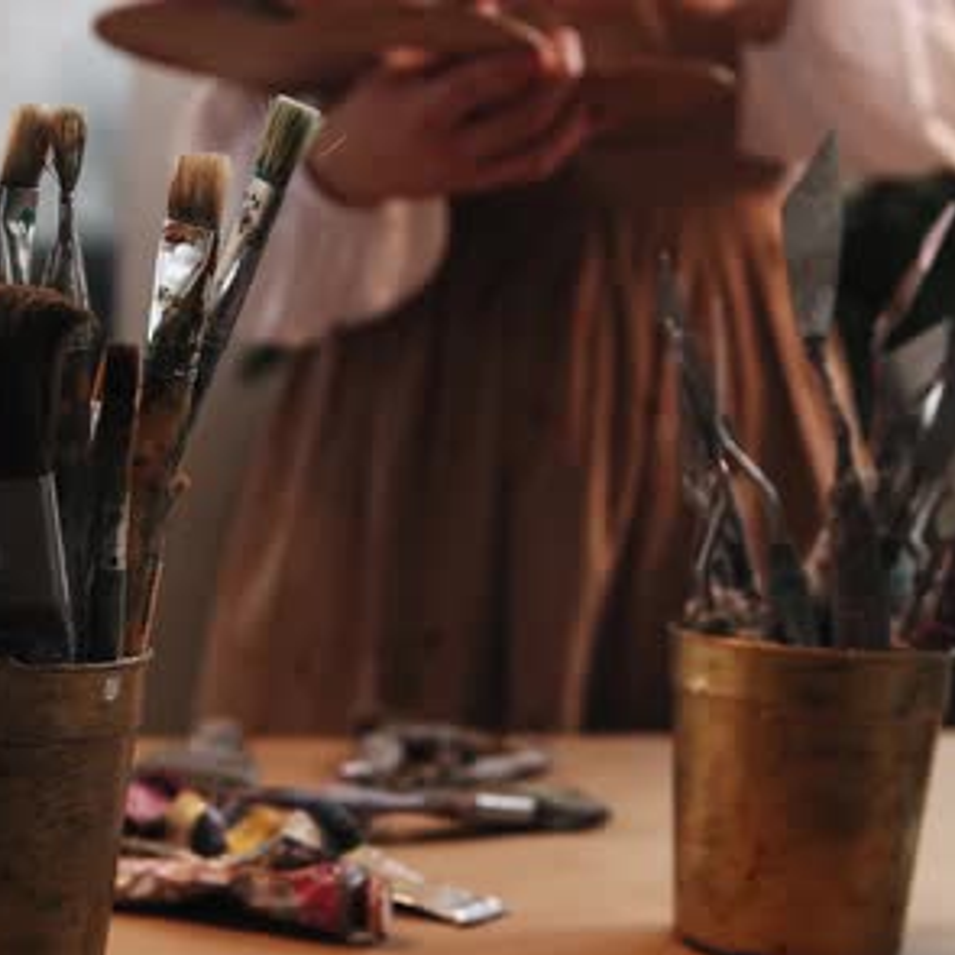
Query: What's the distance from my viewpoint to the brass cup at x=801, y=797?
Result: 94.0 centimeters
